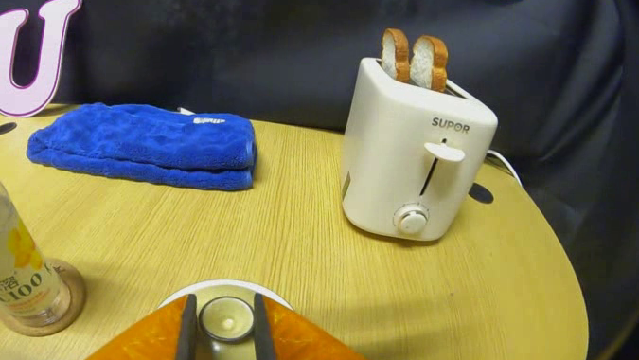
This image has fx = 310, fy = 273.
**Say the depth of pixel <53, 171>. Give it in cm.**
29.9

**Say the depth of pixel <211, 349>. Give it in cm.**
11.0

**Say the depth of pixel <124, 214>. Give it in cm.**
27.5

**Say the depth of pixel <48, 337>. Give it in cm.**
13.2

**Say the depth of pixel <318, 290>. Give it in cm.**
25.2

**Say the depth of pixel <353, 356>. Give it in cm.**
9.4

